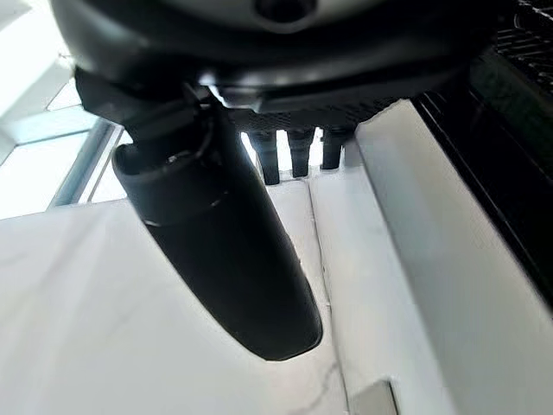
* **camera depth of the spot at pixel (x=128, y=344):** 0.633 m
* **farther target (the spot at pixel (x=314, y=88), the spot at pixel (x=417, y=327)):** The spot at pixel (x=417, y=327)
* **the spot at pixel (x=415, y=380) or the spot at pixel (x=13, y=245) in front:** The spot at pixel (x=415, y=380)
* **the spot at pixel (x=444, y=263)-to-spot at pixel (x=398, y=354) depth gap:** 0.025 m
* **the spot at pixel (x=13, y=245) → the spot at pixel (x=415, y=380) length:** 1.294 m
